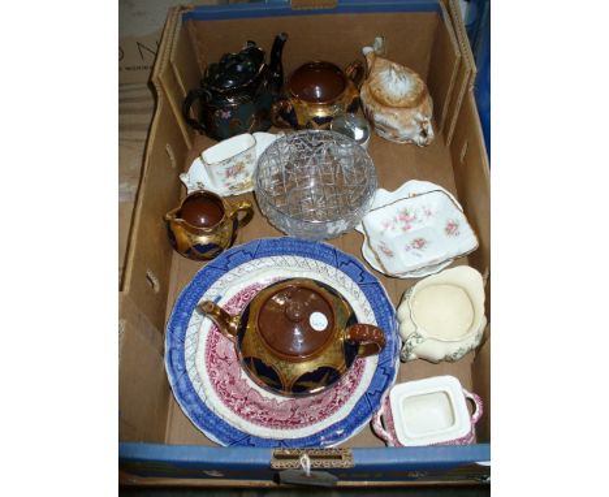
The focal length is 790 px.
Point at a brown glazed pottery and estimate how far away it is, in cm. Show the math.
Position in the image: (297, 336)
Edges: (199, 310), (384, 345)
Span in pixels = √((384 − 199)² + (345 − 310)²) = 188 px
Actual span ≈ 21.2 cm
Depth = focal length × actual span ÷ span in pixels = 790 × 21.2 ÷ 188 = 89.1 cm
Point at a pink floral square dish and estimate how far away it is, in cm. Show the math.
Position in the image: (418, 233)
Edges: (366, 240), (470, 227)
Span in pixels = √((470 − 366)² + (240 − 227)²) = 105 px
Actual span ≈ 14.0 cm
Depth = focal length × actual span ÷ span in pixels = 790 × 14.0 ÷ 105 = 105.3 cm
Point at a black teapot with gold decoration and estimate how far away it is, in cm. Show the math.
Position in the image: (237, 93)
Edges: (198, 130), (286, 39)
Span in pixels = √((286 − 198)² + (130 − 39)²) = 127 px
Actual span ≈ 17.5 cm
Depth = focal length × actual span ÷ span in pixels = 790 × 17.5 ÷ 127 = 108.9 cm
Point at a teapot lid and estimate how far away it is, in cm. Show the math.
Position in the image: (297, 319)
Edges: (279, 355), (315, 281)
Span in pixels = √((315 − 279)² + (355 − 281)²) = 82 px
Actual span ≈ 9.3 cm
Depth = focal length × actual span ÷ span in pixels = 790 × 9.3 ÷ 82 = 89.6 cm
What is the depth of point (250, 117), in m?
1.116
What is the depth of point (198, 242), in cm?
101.7
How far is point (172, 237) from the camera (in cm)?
102.5
